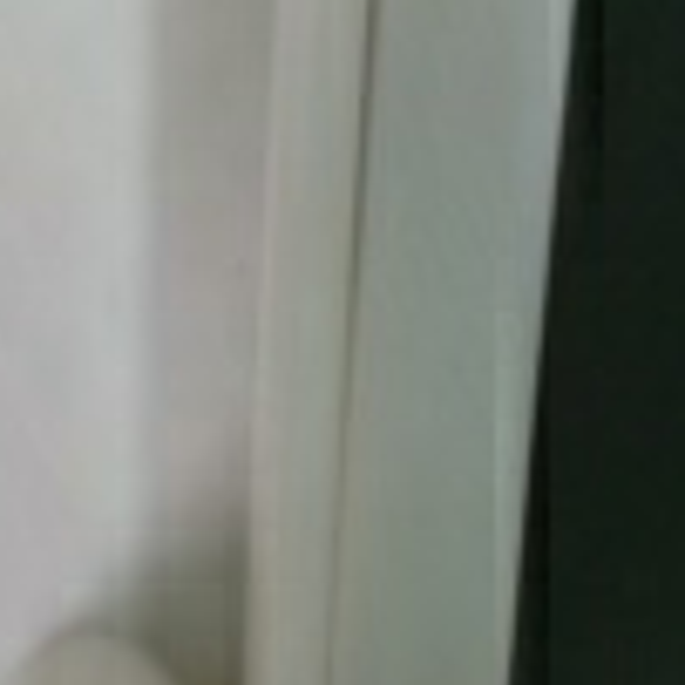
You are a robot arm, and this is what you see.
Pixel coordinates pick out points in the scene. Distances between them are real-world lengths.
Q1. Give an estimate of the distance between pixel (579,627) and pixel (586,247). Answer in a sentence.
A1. I'd say 3.1 centimetres.

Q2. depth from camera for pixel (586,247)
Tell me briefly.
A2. Estimated at 14.7 centimetres.

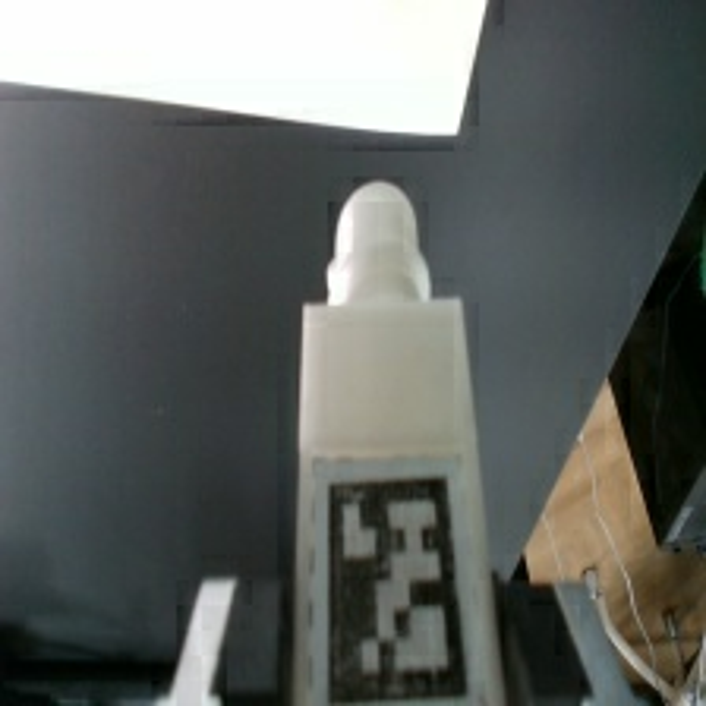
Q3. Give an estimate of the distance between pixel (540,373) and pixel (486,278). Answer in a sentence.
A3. I'd say 6.8 centimetres.

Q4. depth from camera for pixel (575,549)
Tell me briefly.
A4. Estimated at 193.4 centimetres.

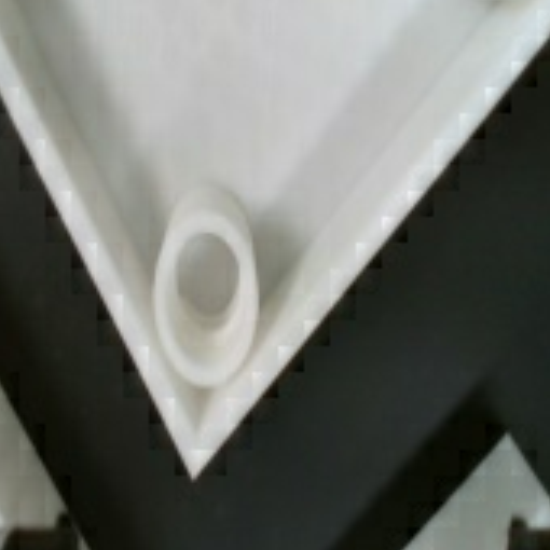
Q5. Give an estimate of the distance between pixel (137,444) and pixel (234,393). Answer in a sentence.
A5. I'd say 5.1 centimetres.

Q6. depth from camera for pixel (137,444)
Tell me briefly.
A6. Estimated at 19.4 centimetres.

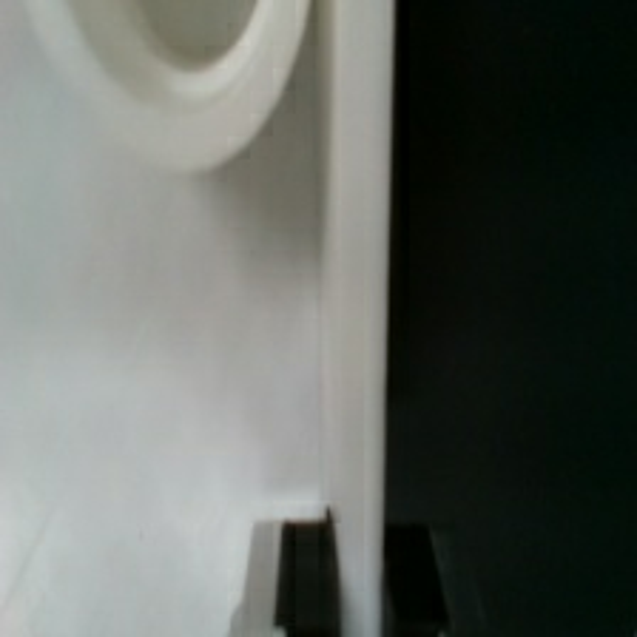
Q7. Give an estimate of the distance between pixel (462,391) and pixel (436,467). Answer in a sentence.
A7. I'd say 1.5 centimetres.

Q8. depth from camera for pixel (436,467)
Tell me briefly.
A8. Estimated at 13.6 centimetres.

